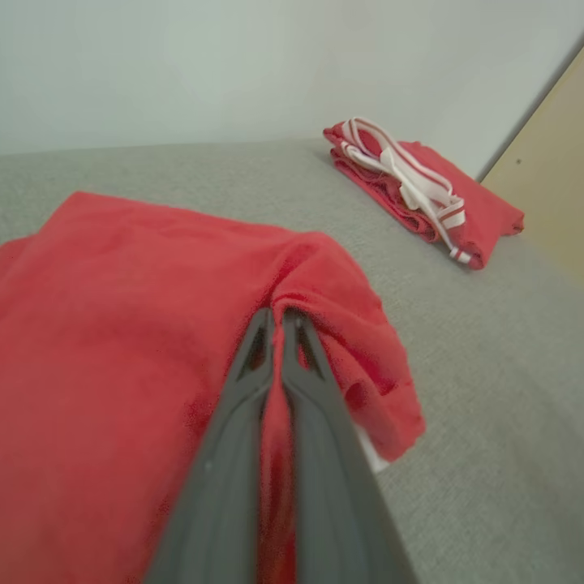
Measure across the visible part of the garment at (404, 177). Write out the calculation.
True span ≈ 19.1 cm
Endpoints: (333, 127), (495, 241)
Apparent span = √((495 − 333)² + (241 − 127)²) = 198 px
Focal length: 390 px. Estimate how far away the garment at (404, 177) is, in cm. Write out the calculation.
Depth = focal length × true span / apparent span = 390 × 19.1 / 198 = 37.6 cm
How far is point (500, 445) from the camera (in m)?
0.22
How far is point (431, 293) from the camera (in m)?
0.29
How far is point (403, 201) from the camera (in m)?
0.36
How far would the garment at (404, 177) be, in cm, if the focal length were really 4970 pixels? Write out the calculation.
Depth = focal length × true span / apparent span = 4970 × 19.1 / 198 = 479.4 cm
